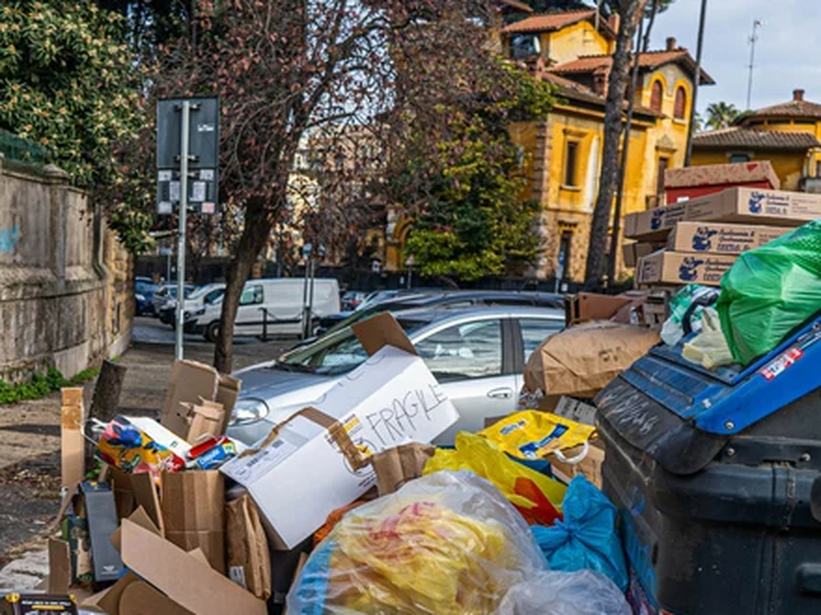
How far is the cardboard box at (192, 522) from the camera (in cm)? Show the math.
Opposite edges: (215, 470), (217, 571)
True size ≈ 39.5 cm
Size in pixels = √((217 - 215)² + (571 - 470)²) = 101 px
Focal length ≈ 1420 px
Depth = focal length × true size / size in pixels = 1420 × 39.5 / 101 = 555.3 cm
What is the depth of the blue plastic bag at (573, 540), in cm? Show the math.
Opposite edges: (575, 477), (627, 589)
True size ≈ 37.6 cm
Size in pixels = √((627 - 575)² + (589 - 477)²) = 123 px
Depth = focal length × true size / size in pixels = 1420 × 37.6 / 123 = 434.1 cm
